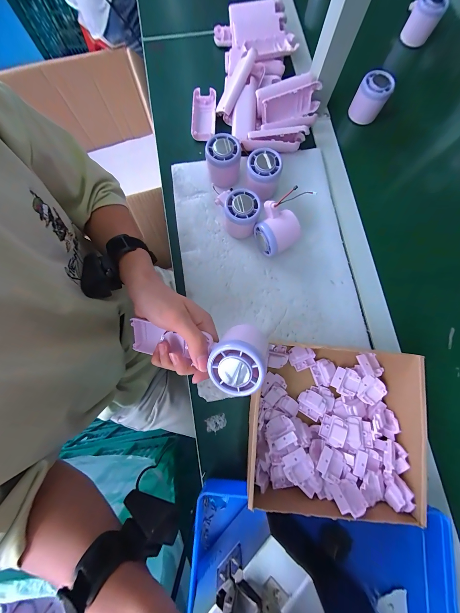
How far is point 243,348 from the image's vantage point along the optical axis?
0.643ft

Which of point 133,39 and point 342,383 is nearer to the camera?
point 342,383

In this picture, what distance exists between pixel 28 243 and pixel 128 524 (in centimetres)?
29.2

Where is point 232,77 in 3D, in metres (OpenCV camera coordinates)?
(0.005, -0.429, 0.411)

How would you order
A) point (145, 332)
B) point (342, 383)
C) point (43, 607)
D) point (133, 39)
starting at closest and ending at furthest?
point (145, 332) < point (342, 383) < point (43, 607) < point (133, 39)

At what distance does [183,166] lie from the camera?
398mm

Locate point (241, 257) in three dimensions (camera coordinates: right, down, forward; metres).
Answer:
(0.019, -0.080, 0.363)

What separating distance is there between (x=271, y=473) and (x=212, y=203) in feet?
1.376

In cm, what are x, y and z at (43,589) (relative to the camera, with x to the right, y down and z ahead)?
(-20.5, 31.2, 24.1)

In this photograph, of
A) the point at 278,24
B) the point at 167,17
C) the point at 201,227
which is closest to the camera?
the point at 201,227

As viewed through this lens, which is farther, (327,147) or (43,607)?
(43,607)

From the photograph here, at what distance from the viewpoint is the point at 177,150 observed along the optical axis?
0.793 m

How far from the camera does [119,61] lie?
598 millimetres

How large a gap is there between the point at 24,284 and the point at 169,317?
12.4 cm

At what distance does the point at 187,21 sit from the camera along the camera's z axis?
2.239 feet

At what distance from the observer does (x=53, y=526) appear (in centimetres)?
22.5

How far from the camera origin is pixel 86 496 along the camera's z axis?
10.01 inches

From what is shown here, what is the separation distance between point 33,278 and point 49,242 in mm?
50

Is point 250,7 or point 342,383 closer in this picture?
point 342,383

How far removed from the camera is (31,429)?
9.12 inches

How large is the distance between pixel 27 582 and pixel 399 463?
45.2 cm

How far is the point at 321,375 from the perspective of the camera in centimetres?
32.6

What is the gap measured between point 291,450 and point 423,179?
0.909m
